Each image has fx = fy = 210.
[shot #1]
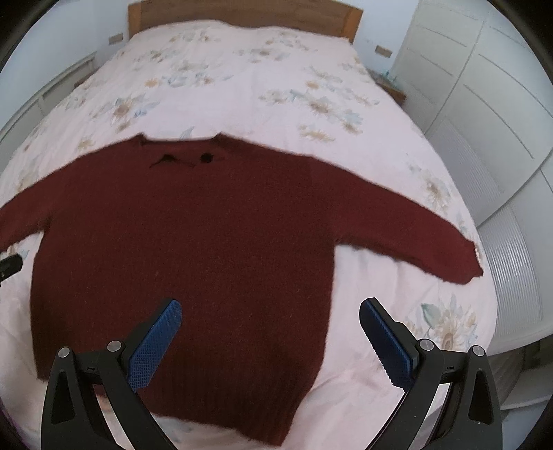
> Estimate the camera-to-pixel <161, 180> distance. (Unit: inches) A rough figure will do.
About 11in.
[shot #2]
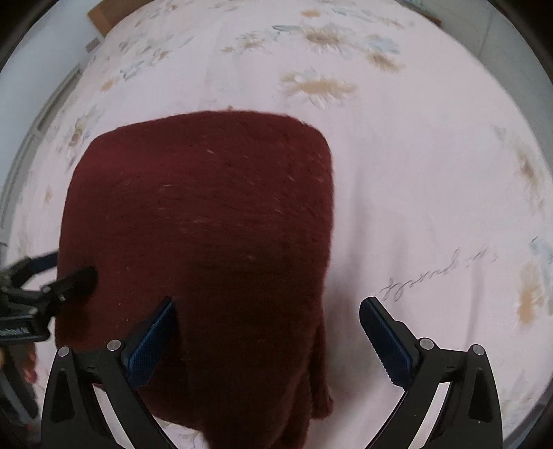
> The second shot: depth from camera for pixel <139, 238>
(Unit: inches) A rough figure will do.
I'd say 4in.
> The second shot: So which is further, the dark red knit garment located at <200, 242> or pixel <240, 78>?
Probably pixel <240, 78>.
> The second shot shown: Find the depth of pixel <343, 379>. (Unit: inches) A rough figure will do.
About 5in.
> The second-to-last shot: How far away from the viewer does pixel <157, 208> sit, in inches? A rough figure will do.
About 11in.
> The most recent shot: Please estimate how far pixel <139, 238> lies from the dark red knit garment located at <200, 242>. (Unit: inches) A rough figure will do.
About 2in apart.
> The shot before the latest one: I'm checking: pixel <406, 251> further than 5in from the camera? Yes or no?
yes
